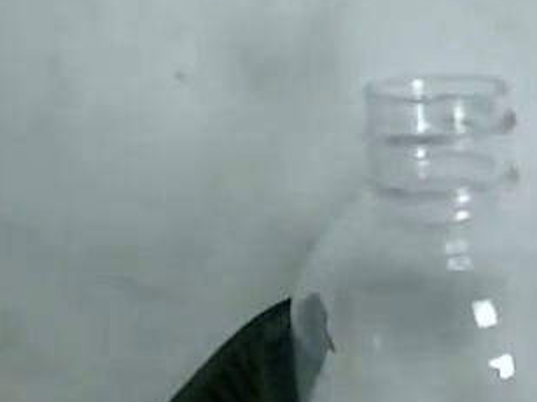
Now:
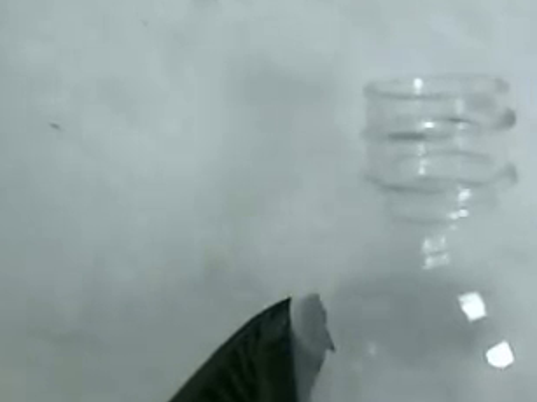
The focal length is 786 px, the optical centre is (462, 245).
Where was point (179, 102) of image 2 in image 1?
[309, 72]
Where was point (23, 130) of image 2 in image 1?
[150, 68]
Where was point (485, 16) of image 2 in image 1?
out of view
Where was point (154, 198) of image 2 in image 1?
[265, 162]
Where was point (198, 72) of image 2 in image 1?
[334, 46]
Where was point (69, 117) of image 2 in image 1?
[198, 66]
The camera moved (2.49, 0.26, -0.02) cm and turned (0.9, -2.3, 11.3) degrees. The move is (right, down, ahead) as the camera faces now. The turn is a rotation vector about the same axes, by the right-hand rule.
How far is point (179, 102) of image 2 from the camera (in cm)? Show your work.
Match in image 1: (309, 72)
Lens distortion: small
Without the rotation = (309, 72) rotated by (-0.9, 2.3, -11.3) degrees = (312, 116)
Disparity in x = 312 - 179 = 133 px
Pixels from centre = 312 - 462 = -150 px
Depth = (focal length * move right - pixels from centre * move ahead) / disparity = (786 * 2.49 - (-150) * (-0.02)) / 133 = (1957.14 - 3) / 133 = 1954.14 / 133 = 14.7 cm
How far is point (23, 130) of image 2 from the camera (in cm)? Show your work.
Match in image 1: (150, 68)
Lens distortion: small
Without the rotation = (150, 68) rotated by (-0.9, 2.3, -11.3) degrees = (160, 144)
Disparity in x = 160 - 23 = 137 px
Pixels from centre = 160 - 462 = -302 px
Depth = (focal length * move right - pixels from centre * move ahead) / disparity = (786 * 2.49 - (-302) * (-0.02)) / 137 = (1957.14 - 6.04) / 137 = 1951.1 / 137 = 14.2 cm
